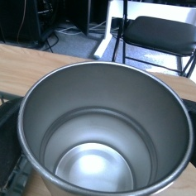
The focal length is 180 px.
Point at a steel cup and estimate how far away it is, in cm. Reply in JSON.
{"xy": [105, 132], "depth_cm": 12.8}
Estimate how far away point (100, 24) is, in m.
1.916
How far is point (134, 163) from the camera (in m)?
0.116
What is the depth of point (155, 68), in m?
1.516
